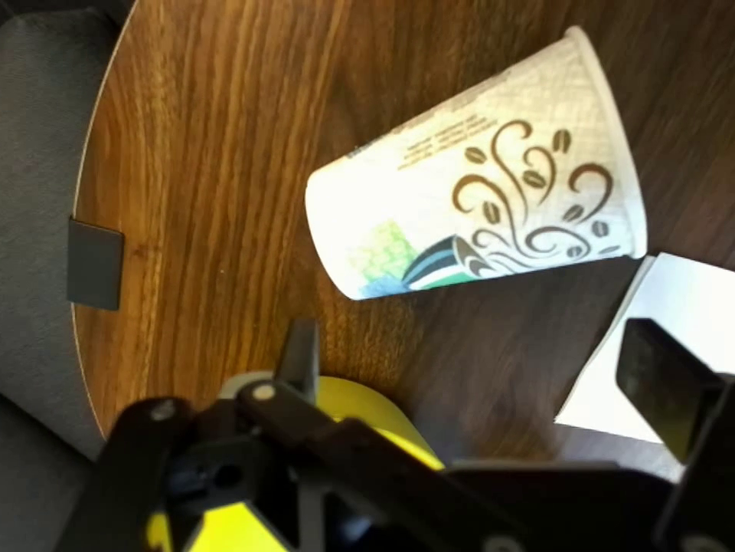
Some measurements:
Give me the range from the camera to the spot seen at x=479, y=183. (in cm) Number only. Answer: 19.1
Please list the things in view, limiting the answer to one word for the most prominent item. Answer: Cup
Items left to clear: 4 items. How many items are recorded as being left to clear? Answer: 4 items
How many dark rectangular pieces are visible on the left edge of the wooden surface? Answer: There is one dark rectangular piece visible on the left edge.
Would you say the surface at x=570, y=64 or the surface at x=351, y=250 is farther from the camera? Answer: surface at x=351, y=250
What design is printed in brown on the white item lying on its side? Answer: The design consists of curling swirls and coffee beans.
